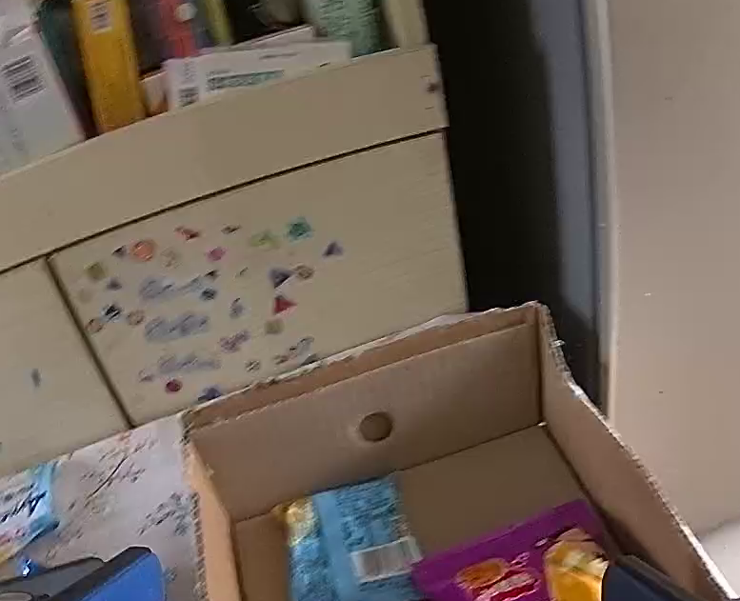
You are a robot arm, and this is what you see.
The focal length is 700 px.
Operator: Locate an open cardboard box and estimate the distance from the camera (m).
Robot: (557, 392), 0.364 m
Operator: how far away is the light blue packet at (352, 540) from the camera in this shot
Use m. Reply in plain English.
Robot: Close to 0.334 m.
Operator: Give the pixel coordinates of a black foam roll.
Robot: No black foam roll in view, so I can't say.
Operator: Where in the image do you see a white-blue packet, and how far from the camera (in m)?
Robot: (19, 516), 0.417 m
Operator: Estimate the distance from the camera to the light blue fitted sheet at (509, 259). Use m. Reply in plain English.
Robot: I don't see a light blue fitted sheet.
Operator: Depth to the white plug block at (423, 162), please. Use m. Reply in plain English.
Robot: I don't see any white plug block in this image.
